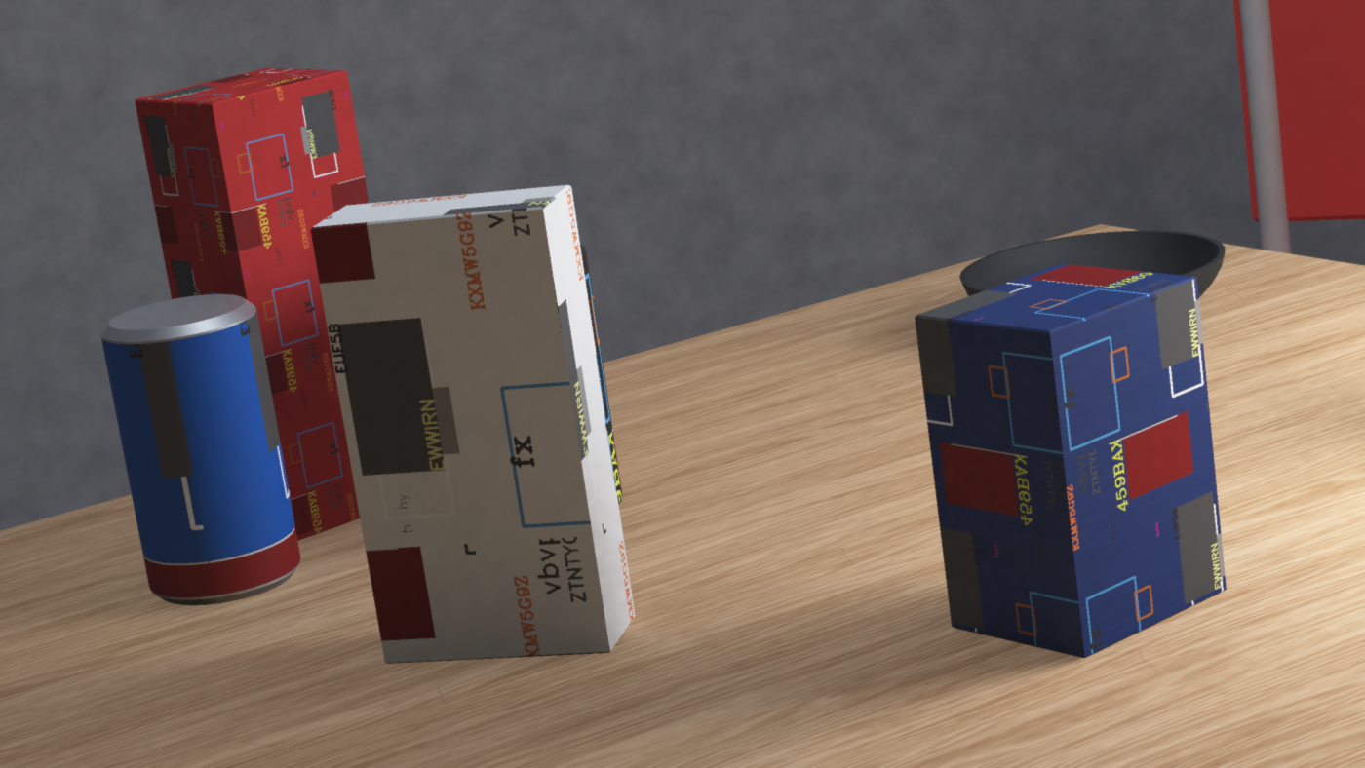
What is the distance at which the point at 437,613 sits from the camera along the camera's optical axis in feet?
3.677

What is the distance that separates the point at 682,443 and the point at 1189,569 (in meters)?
0.367

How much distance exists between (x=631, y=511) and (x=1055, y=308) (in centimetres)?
30.7

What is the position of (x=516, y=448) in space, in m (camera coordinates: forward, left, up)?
(1.094, 0.063, -0.024)

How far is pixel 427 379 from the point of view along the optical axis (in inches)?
43.10

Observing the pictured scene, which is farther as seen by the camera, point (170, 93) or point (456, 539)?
point (170, 93)

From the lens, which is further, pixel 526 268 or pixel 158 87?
pixel 158 87

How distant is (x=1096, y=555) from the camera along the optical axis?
1.032 meters

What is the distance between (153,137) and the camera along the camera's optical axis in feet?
4.273

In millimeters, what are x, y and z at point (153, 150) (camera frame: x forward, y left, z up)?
(1305, 238, 105)

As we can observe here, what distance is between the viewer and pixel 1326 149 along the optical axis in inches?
107.51

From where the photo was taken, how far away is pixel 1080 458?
1.022 metres

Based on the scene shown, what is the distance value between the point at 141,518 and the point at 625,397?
31.9cm

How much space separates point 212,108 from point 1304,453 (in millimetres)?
491

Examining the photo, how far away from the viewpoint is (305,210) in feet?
4.249

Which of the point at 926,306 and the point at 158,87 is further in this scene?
the point at 158,87

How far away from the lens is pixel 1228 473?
122.1 cm
